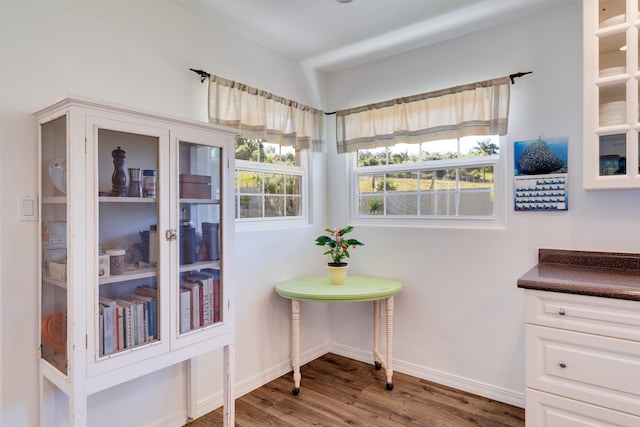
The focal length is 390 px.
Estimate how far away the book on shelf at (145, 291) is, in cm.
177.6
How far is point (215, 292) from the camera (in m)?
2.037
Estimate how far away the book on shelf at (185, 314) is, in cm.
188.5
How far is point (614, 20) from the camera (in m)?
1.877
